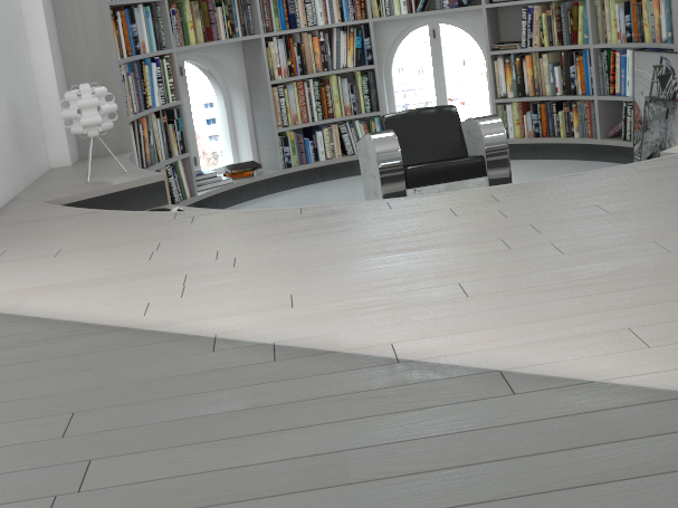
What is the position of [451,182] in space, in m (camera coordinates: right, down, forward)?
(0.69, -0.44, 6.00)

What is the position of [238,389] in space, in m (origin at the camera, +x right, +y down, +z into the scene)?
(-0.23, 0.30, 2.26)

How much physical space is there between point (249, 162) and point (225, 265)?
4.80m

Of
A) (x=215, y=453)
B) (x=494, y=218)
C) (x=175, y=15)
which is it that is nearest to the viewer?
(x=215, y=453)

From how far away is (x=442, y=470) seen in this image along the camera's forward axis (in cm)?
178

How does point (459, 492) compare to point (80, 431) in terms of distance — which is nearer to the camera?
point (459, 492)

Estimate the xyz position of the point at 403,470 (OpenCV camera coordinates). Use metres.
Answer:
(0.12, 0.38, 1.79)

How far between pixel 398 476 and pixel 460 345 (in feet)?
2.02

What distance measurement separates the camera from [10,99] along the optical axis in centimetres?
538

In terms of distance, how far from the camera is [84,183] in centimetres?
536

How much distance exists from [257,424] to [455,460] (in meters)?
0.46

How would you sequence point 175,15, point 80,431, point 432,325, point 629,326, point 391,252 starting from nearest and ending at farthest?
point 80,431
point 629,326
point 432,325
point 391,252
point 175,15

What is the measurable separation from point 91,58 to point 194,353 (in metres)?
4.17

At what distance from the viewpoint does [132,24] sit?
6.74m

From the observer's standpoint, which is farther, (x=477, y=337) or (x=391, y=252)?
(x=391, y=252)

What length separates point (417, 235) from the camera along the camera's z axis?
11.1 ft

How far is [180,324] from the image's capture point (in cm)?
277

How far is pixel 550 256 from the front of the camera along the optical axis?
9.64 feet

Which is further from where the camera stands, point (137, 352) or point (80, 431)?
point (137, 352)

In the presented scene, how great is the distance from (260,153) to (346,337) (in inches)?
231

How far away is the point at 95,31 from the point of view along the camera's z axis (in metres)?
6.18

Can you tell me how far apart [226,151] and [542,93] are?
1106 cm

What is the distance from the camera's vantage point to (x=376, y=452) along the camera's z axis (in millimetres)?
1874
